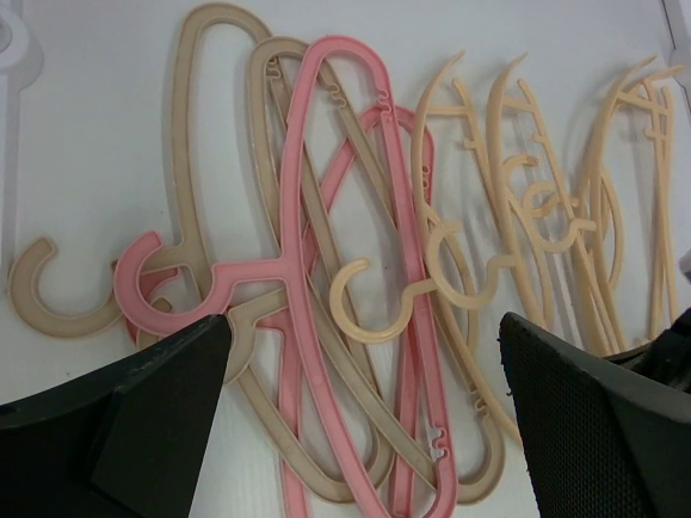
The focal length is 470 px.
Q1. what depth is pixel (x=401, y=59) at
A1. 44.8 centimeters

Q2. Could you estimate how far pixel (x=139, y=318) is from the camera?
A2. 31.4 centimeters

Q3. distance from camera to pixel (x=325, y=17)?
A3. 43.6 centimeters

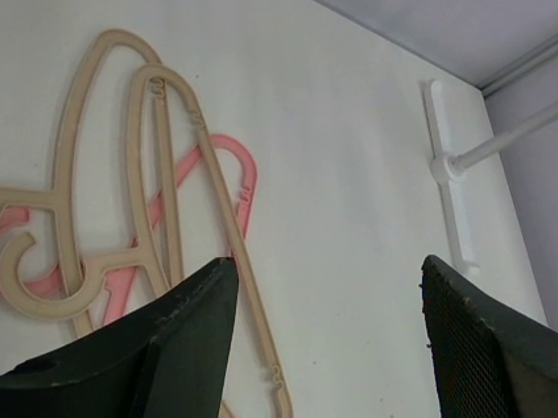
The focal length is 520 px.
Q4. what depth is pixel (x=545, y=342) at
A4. 8.2 centimeters

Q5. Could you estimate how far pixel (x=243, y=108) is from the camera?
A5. 64.5 centimeters

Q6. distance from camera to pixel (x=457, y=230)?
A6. 78.9 centimeters

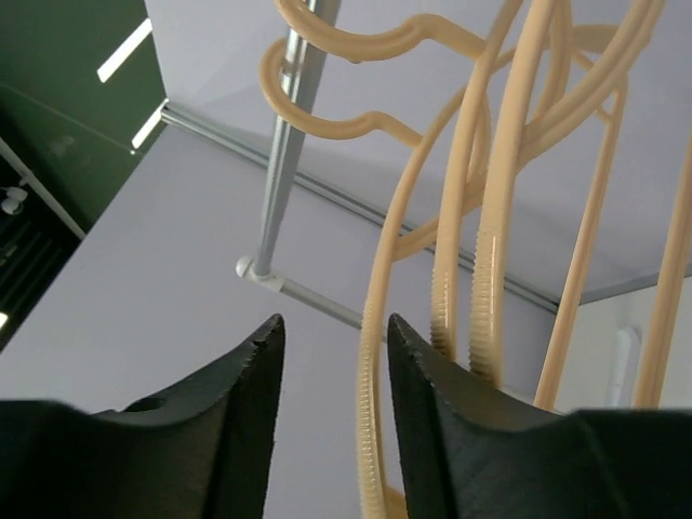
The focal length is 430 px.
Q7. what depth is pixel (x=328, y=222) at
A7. 88.8 centimeters

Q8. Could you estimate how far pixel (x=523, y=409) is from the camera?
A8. 7.1 centimeters

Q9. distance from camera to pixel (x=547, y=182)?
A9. 63.7 centimeters

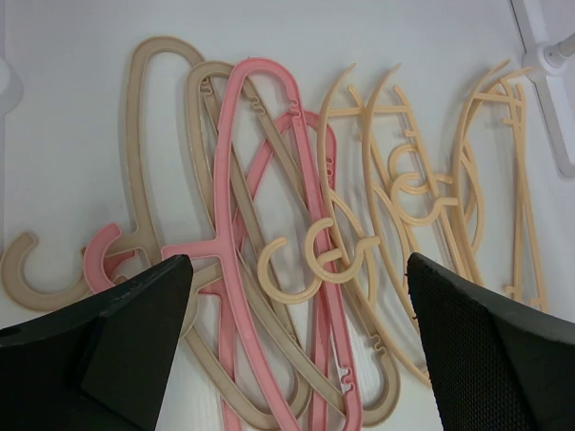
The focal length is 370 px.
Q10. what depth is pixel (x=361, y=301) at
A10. 38.1 centimeters

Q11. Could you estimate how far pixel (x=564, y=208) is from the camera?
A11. 51.6 centimeters

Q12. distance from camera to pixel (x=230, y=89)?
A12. 39.8 centimeters

